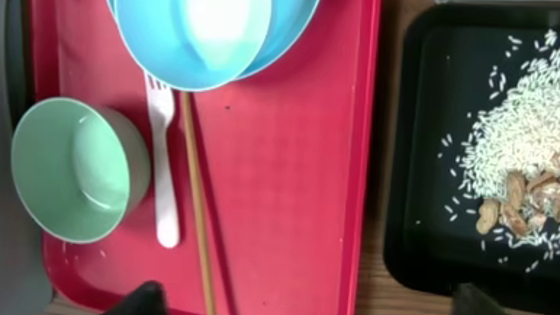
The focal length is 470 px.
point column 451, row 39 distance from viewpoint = 30.8cm
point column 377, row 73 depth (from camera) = 32.5cm
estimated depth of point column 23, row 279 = 45.7cm
